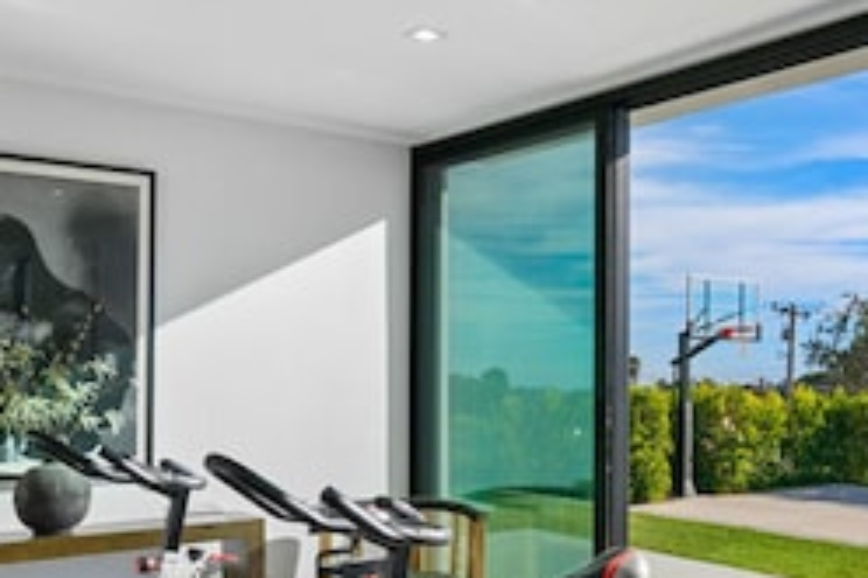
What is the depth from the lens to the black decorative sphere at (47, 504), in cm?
412.9
